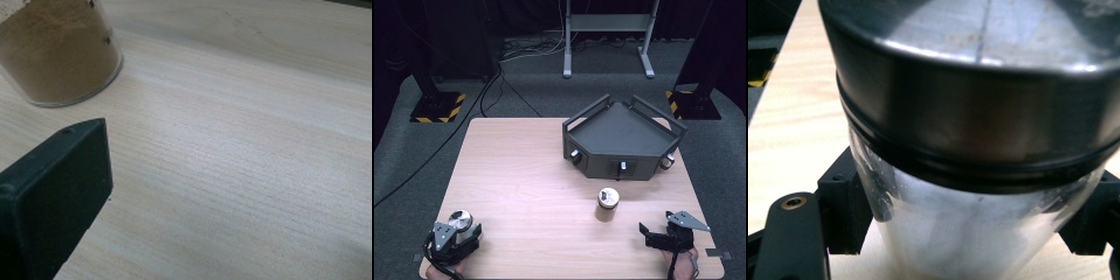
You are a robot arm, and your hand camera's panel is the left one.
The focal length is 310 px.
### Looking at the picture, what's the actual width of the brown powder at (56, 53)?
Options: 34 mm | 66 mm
66 mm

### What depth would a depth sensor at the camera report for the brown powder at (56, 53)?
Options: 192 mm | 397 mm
192 mm

